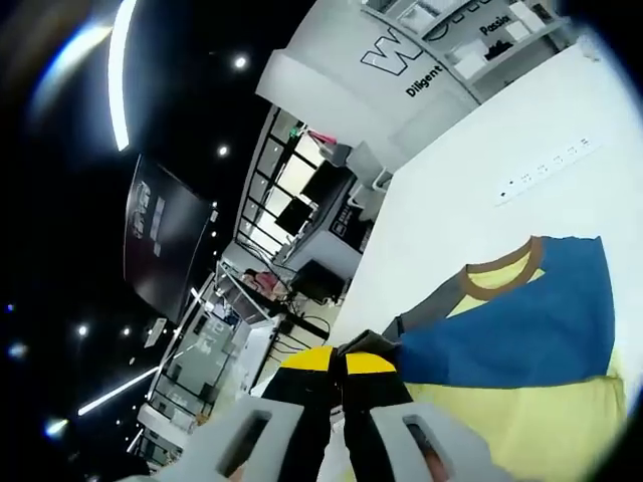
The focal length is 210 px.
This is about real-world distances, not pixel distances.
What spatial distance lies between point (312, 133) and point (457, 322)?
2.577 meters

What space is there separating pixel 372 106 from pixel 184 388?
21.778 ft

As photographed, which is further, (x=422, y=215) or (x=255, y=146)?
(x=255, y=146)

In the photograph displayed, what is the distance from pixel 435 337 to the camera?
25.9cm

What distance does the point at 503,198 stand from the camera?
28.6 cm

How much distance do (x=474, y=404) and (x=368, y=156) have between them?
2.168 m

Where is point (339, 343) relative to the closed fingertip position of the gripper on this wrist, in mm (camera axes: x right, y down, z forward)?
(1, 173, 354)

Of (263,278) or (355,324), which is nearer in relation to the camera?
(355,324)

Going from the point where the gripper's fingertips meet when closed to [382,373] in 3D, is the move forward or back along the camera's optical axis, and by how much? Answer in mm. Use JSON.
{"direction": "back", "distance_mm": 50}

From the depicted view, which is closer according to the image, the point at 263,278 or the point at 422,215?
the point at 422,215

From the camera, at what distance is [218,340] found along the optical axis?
4.313 m

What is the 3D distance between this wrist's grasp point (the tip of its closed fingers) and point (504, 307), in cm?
20.8

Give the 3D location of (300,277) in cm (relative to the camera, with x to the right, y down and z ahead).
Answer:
(-40.1, 32.9, 251.7)

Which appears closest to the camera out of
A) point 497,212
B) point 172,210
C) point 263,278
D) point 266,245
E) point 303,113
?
point 497,212

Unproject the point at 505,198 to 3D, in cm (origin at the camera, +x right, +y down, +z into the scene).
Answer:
(31.0, -9.4, 28.0)

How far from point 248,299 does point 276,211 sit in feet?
14.886

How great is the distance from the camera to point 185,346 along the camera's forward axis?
3.886m

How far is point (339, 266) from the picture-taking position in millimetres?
2427

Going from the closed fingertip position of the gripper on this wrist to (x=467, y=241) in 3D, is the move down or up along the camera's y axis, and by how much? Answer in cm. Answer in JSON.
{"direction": "up", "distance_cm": 7.1}

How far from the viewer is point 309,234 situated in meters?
2.353

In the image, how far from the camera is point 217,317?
453.8 cm

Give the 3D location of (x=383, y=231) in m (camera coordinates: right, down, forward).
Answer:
(0.162, -0.062, 0.684)

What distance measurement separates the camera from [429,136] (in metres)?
0.829

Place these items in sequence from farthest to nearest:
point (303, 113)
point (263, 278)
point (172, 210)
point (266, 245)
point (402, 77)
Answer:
point (266, 245), point (263, 278), point (303, 113), point (402, 77), point (172, 210)

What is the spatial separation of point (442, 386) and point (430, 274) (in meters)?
0.213

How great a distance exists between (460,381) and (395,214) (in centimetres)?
57.4

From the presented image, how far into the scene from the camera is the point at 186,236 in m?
0.491
